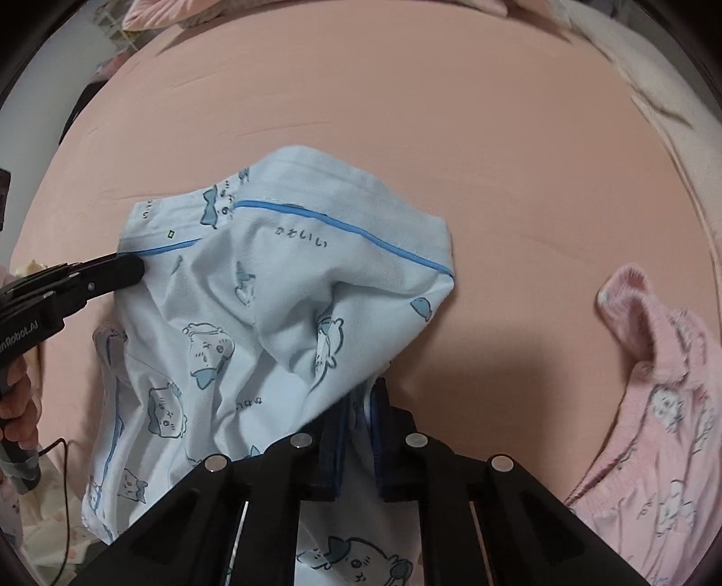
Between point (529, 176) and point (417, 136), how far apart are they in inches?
3.97

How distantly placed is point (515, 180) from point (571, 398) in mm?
171

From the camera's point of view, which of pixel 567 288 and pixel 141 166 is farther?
pixel 141 166

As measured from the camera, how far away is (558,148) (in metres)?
0.187

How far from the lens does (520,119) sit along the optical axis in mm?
197

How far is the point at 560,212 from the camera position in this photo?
170 mm

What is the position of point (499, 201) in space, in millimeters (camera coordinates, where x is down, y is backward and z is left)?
(-80, -176, -103)

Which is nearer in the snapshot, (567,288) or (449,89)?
(567,288)

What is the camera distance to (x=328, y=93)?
222 millimetres

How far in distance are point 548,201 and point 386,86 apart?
0.641 feet

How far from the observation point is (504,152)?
0.627 ft

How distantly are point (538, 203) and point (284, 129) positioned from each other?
9.14 inches

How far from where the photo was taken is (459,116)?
204 mm

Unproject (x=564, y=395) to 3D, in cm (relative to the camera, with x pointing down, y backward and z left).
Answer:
(5.8, -14.6, -14.0)

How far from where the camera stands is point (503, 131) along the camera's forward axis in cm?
19.6

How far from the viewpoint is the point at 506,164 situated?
0.187 meters
